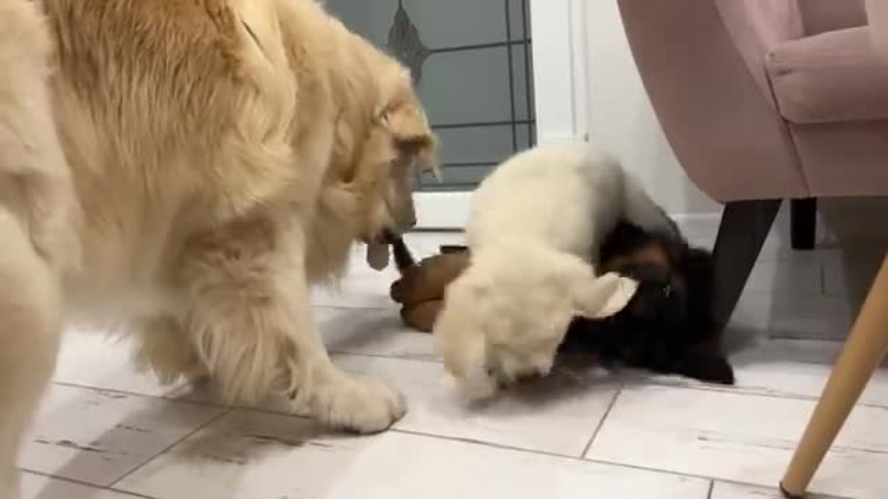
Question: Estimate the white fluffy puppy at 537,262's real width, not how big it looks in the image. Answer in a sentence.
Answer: The real width of the white fluffy puppy at 537,262 is roughly 21 centimetres.

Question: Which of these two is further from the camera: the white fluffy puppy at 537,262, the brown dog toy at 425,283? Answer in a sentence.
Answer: Of the white fluffy puppy at 537,262 and the brown dog toy at 425,283, the one with the larger depth is the brown dog toy.

